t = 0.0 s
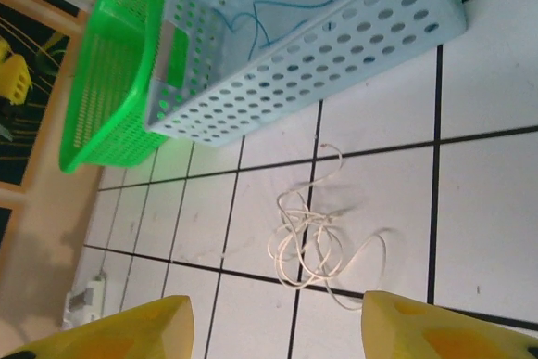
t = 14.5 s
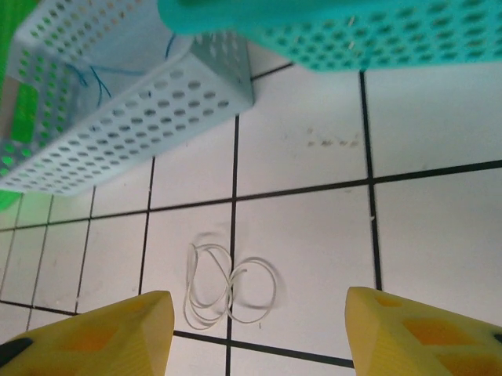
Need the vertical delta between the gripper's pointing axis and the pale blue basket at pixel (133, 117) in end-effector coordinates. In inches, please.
In gripper coordinates, the vertical delta from the gripper's pointing axis to the pale blue basket at pixel (133, 117) is 0.7 inches up.

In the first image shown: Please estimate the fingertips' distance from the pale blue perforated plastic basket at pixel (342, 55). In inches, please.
The separation between the fingertips and the pale blue perforated plastic basket at pixel (342, 55) measures 8.1 inches.

